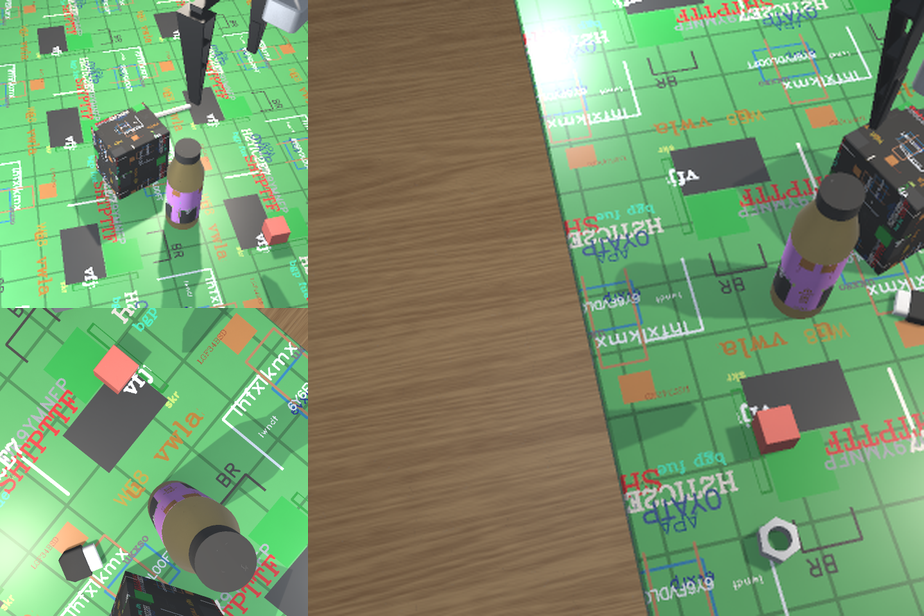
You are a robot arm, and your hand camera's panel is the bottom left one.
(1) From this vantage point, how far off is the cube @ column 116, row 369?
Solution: 0.281 meters.
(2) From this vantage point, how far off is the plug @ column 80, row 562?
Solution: 0.303 meters.
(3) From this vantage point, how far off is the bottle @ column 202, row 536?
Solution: 0.184 meters.
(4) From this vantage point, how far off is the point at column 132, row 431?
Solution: 0.311 meters.
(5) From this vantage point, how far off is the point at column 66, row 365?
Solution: 0.301 meters.
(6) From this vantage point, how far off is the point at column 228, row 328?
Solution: 0.315 meters.
